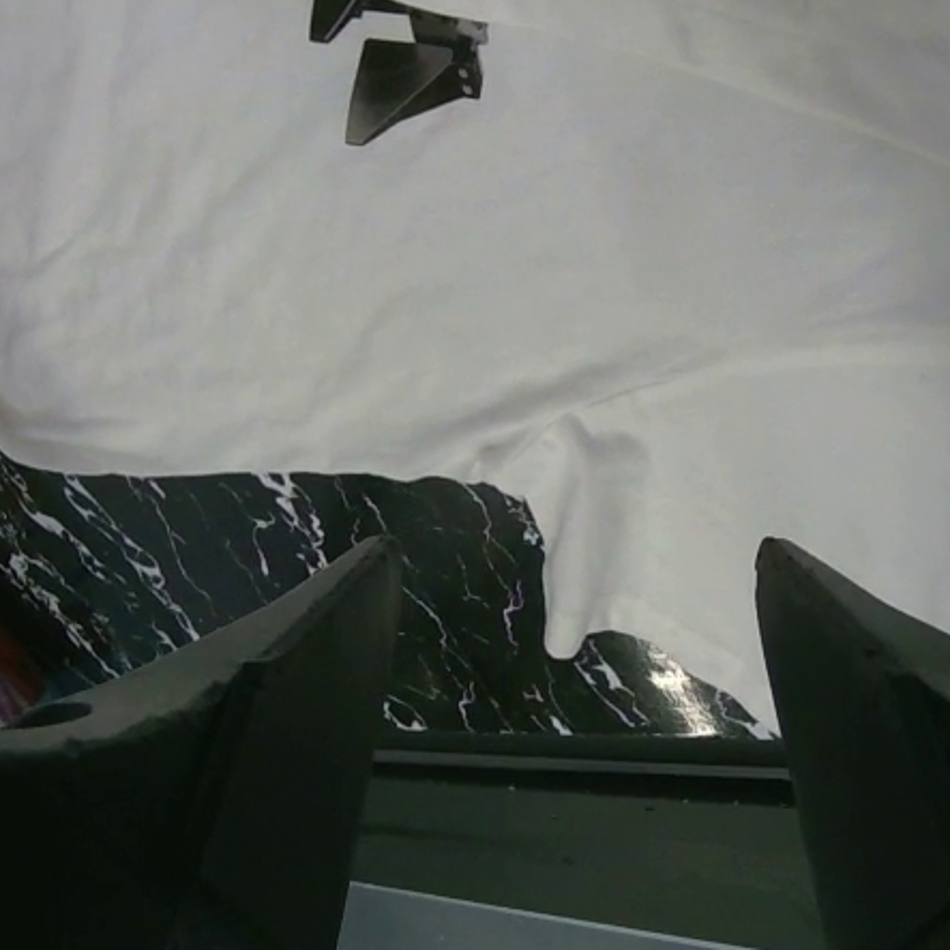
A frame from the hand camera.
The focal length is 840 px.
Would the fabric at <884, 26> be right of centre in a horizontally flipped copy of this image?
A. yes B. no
B
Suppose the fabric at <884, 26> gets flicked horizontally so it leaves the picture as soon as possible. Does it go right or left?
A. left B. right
B
